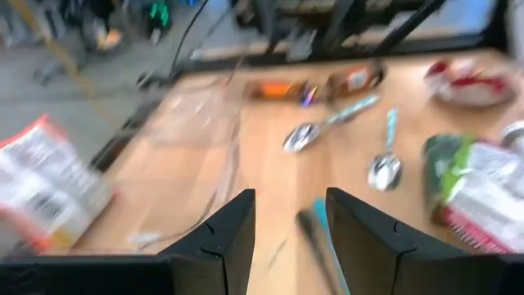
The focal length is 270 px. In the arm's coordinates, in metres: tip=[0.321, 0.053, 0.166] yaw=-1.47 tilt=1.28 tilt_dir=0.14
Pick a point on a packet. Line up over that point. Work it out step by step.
Packet: at (45, 192)
Going straight down, the gripper lands: below the picture
Offset right in the picture ~ -0.249 m
Offset up in the picture ~ 0.114 m
Picture right, in the arm's axes = (cos(yaw), sin(yaw)) = (cos(-1.47), sin(-1.47)) = (0.101, -0.995)
Picture up, in the arm's axes = (-sin(yaw), cos(yaw)) = (0.995, 0.101)
Move = offset right * picture right + offset up * picture up = -0.249 * (0.101, -0.995) + 0.114 * (0.995, 0.101) = (0.088, 0.259) m
New position = tip + move = (0.321, 0.053) + (0.088, 0.259) = (0.409, 0.312) m
Length of the move = sqrt(0.088**2 + 0.259**2) = 0.274 m
Lined up to begin with (within 0.02 m)? 0.274 >= 0.02, so no
